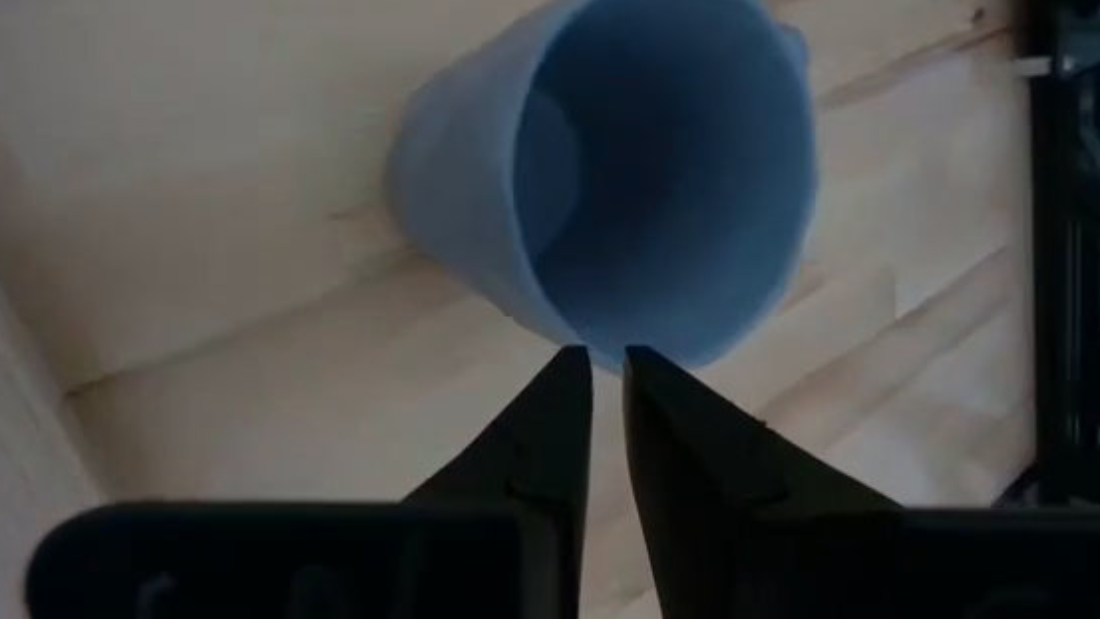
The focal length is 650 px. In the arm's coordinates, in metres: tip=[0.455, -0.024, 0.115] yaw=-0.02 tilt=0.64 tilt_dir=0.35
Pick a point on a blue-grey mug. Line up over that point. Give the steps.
Blue-grey mug: pixel (599, 170)
Going straight down, the gripper lands at: (365, 287)
Gap right in the picture: about 0.073 m
Gap up in the picture: about 0.037 m
Picture right, in the arm's axes = (cos(yaw), sin(yaw)) = (cos(-0.02), sin(-0.02)) = (1.000, -0.020)
Picture up, in the arm's axes = (-sin(yaw), cos(yaw)) = (0.020, 1.000)
Move = gap right * picture right + gap up * picture up = 0.073 * (1.000, -0.020) + 0.037 * (0.020, 1.000) = (0.074, 0.036) m
Goal = tip + move = (0.455, -0.024) + (0.074, 0.036) = (0.529, 0.012) m
Length of the move = sqrt(0.074^2 + 0.036^2) = 0.082 m
Already lined up (within 0.02 m)? 0.082 >= 0.02, so no
